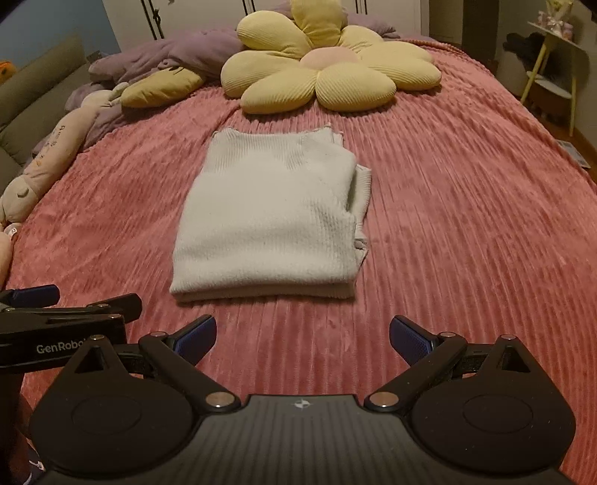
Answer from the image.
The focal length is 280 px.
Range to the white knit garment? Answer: ~282 mm
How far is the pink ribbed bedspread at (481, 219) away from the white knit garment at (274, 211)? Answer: ~239 mm
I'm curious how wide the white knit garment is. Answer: ~220 mm
